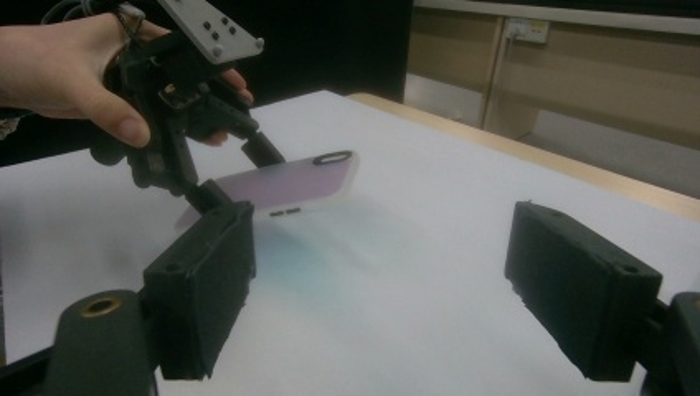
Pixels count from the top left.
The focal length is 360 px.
Could you estimate how far the case @ column 289, row 185 is from the camera?

The camera is separated from the case @ column 289, row 185 by 26.4 centimeters.

What's the distance between point column 481, row 210 and the case @ column 289, row 185?

The Euclidean distance from point column 481, row 210 to the case @ column 289, row 185 measures 19.8 centimeters.

How far from the camera would you say point column 114, row 111 is?

The estimated depth of point column 114, row 111 from the camera is 20.5 centimeters.

What's the straight distance from point column 360, row 289 over to point column 560, row 259?

The vector from point column 360, row 289 to point column 560, row 259 has a length of 20.1 centimeters.

Is point column 481, row 210 nearer the camera than point column 588, row 98 is? Yes or no?

Yes

